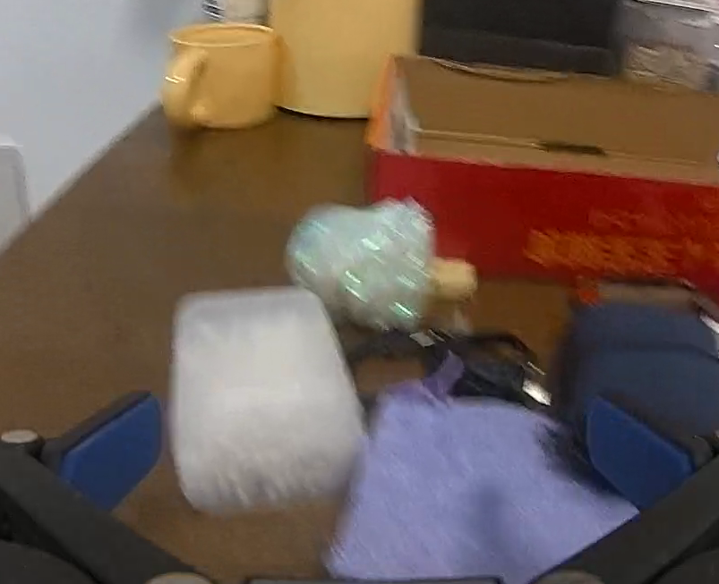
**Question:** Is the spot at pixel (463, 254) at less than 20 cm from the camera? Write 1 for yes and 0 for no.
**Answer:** 0

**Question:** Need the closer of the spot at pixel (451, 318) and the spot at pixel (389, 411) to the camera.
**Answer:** The spot at pixel (389, 411), I think.

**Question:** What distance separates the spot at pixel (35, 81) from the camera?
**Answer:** Around 86.4 cm.

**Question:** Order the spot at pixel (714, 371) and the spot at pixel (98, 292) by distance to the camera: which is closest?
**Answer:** The spot at pixel (714, 371) is nearer the lens.

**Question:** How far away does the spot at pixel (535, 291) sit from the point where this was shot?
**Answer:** The camera is 35.8 cm from the spot at pixel (535, 291).

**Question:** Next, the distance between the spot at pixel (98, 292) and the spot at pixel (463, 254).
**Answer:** It's about 20.0 cm.

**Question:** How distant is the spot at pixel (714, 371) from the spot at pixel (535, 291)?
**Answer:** Around 13.5 cm, point to point.

